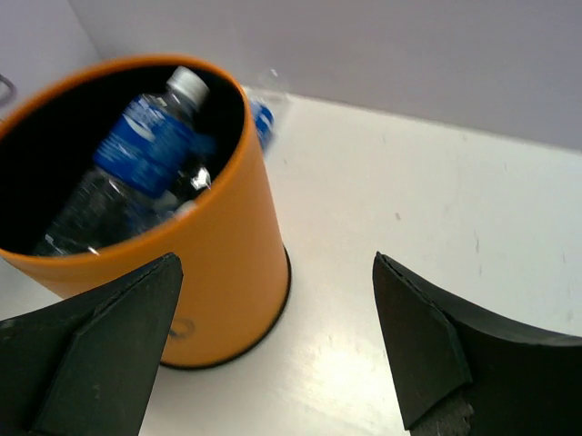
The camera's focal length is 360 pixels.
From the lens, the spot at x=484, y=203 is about 518 mm away.
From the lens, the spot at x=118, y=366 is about 97 mm away.
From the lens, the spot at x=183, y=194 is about 342 mm away.
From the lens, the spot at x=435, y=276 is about 461 mm away.
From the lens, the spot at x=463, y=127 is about 608 mm away.
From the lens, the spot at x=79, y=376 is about 79 mm away.
